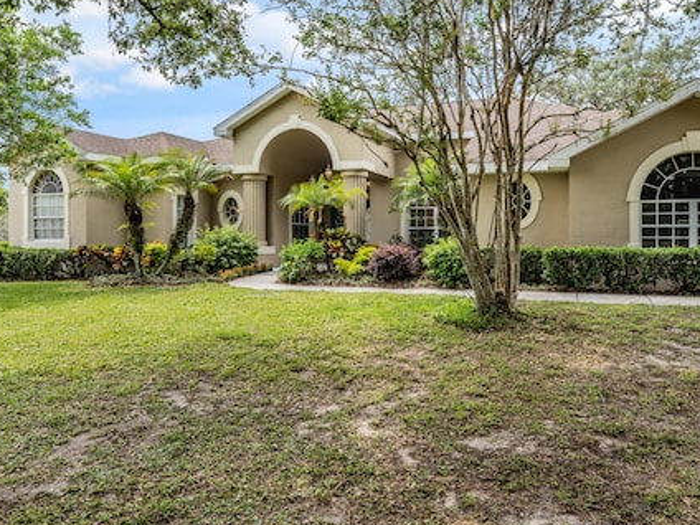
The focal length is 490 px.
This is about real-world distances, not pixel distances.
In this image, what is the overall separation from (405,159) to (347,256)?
169 inches

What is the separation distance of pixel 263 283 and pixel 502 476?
37.1 feet

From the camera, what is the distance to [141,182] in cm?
1399

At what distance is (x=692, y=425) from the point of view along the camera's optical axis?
3.71m

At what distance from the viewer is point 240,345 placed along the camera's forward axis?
6.73m

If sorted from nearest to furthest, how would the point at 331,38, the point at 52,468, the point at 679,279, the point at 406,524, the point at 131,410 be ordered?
the point at 406,524 < the point at 52,468 < the point at 131,410 < the point at 331,38 < the point at 679,279

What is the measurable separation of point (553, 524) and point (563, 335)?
4.43m

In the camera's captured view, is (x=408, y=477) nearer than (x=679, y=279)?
Yes

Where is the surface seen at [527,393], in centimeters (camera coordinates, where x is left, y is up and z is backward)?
(-169, -124, -451)

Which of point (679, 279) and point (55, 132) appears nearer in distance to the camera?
point (679, 279)

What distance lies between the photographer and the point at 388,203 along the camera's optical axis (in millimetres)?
16401

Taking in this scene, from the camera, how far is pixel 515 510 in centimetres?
274

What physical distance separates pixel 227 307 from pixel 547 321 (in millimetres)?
5895

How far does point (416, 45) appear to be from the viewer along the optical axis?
7.00 metres

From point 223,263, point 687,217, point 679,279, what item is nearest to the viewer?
point 679,279

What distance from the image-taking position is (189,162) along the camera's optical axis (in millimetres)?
14384

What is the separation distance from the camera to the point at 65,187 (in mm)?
18787

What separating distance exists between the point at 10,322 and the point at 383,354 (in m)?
6.75

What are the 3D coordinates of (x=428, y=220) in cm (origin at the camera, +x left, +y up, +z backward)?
(-266, 141, -1608)

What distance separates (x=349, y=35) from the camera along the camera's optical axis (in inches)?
285

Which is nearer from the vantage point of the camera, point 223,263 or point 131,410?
point 131,410

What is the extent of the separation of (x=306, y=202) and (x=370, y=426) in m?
11.2

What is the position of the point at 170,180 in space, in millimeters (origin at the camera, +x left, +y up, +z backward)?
(5177, 2424, -14963)
